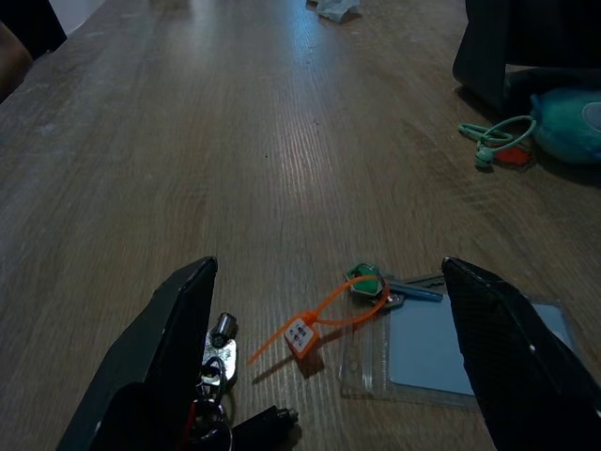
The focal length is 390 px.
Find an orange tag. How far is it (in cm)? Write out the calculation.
Location: (301, 335)
Endpoints: (288, 328), (311, 347)
Size in the image = sqrt((311 - 288)^2 + (347 - 328)^2) = 30 px
Real size: about 1.5 cm
Distance from the camera = focal length * real size / size in the image = 390 * 1.5 / 30 = 19.5 cm
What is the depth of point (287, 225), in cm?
25.9
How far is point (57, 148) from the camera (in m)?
0.36
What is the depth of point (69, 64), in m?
0.53
